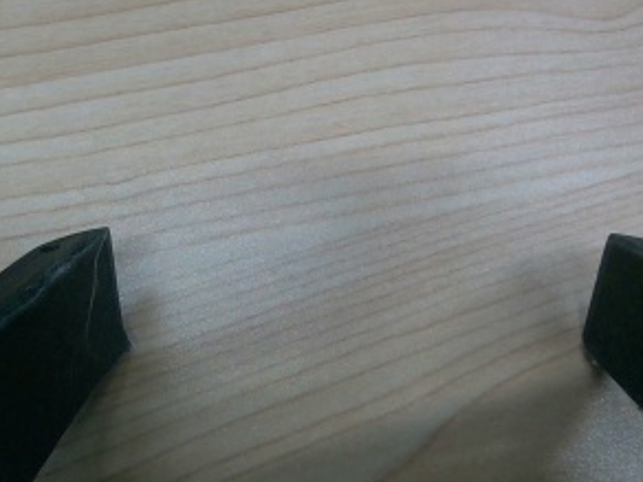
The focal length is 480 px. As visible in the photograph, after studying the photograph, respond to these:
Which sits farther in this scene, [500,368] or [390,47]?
[390,47]

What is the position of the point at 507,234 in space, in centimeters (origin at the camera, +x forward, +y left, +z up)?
(10.7, -4.1, 0.1)

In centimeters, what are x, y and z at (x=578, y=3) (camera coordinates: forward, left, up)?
(13.7, -7.4, 6.9)

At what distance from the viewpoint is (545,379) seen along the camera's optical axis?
0.310 ft

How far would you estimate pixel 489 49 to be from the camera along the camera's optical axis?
0.422ft

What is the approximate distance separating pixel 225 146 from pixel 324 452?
0.231 feet

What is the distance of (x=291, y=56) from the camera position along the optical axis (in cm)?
12.5

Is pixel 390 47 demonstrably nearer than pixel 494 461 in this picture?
No

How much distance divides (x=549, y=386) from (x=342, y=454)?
4.2 centimetres

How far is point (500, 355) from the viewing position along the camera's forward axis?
3.78 inches

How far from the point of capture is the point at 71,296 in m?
0.068

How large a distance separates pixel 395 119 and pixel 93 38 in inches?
3.31

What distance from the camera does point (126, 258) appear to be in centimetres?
10.1

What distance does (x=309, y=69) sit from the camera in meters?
0.124

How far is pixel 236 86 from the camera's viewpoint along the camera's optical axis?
120mm

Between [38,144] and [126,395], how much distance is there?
0.065m

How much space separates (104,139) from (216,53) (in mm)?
37

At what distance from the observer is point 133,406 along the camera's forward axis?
0.089 metres

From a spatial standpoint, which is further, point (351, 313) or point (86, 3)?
point (86, 3)

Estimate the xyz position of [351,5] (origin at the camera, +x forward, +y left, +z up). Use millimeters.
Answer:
(134, -8, 67)

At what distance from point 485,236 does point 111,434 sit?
8.6 cm
